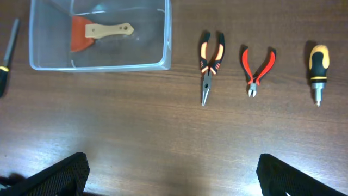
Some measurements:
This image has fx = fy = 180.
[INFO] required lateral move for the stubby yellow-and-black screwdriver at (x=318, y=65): Right.
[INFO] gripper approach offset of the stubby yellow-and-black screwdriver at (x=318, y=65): 26.9 cm.
